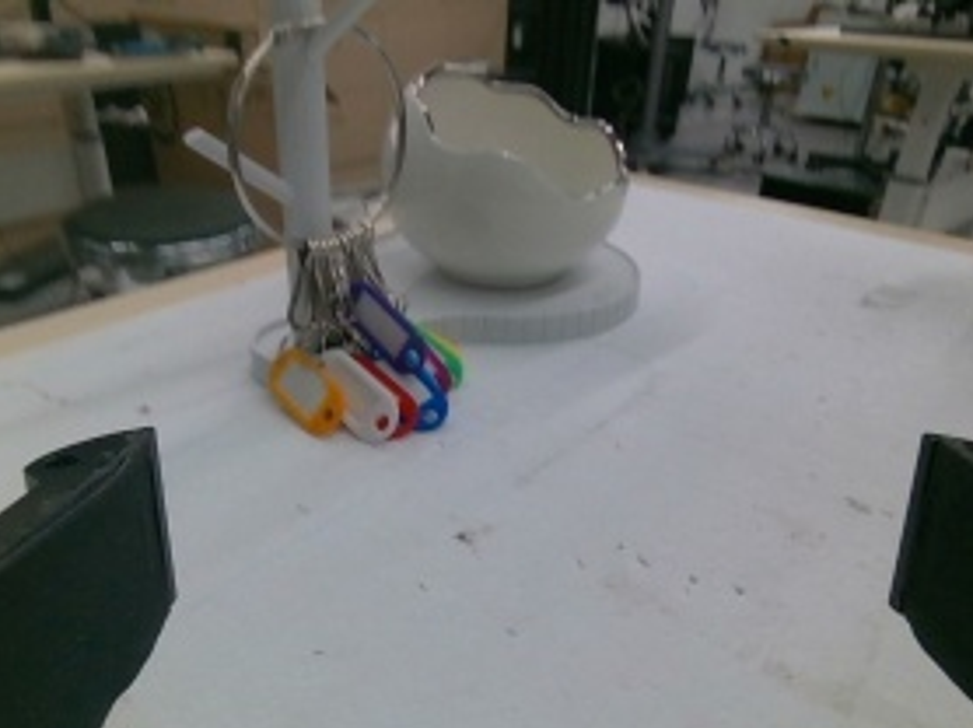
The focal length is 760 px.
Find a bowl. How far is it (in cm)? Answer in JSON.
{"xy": [509, 194], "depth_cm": 36.5}
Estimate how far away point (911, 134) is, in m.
1.852
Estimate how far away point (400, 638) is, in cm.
21.5
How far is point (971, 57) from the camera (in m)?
1.712
